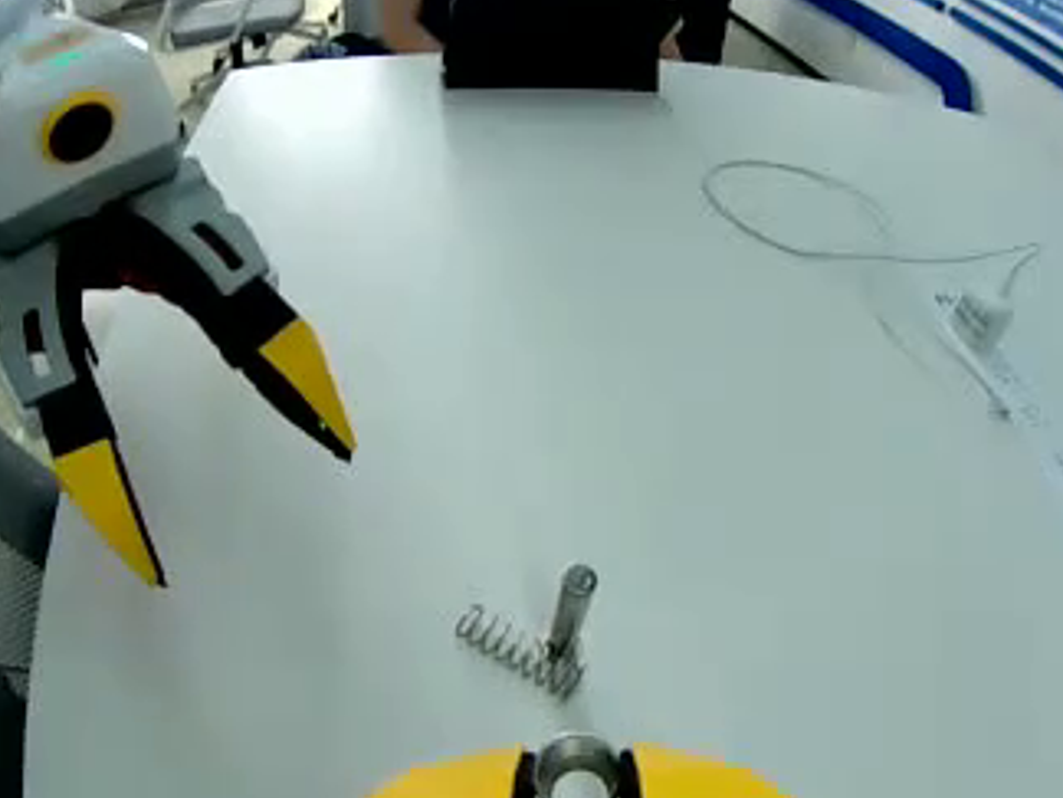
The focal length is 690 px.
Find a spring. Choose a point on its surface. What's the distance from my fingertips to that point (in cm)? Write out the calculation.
Where the fingertips would meet: pixel (601, 738), depth ≈ 12.5 cm
Spring: pixel (556, 671), depth ≈ 26.1 cm
Forward = object depth - fingertip depth = 26.1 - 12.5 = 13.6 cm
Right of the fingertips ≈ -1.4 cm
Down from the fingertips ≈ 3.6 cm
Distance = sqrt(forward^2 + right^2 + down^2) = sqrt(13.6^2 + (-1.4)^2 + 3.6^2) = 14.1 cm
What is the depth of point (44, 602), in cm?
23.5
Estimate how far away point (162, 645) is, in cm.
23.7
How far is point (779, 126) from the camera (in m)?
0.678
